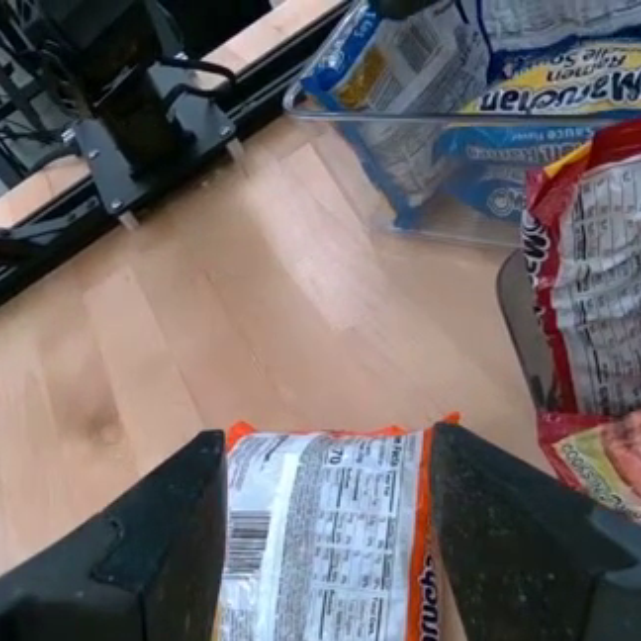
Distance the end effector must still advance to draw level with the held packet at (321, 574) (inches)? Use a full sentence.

The approach-axis offset between the TCP and the held packet at (321, 574) is 4.7 in.

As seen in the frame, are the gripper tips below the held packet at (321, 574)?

No.

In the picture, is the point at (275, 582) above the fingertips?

No.

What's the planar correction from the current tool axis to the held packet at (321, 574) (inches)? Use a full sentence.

To line the gripper up with the held packet at (321, 574) in its own frame, it should move 0.4 in right and 4.8 in down.

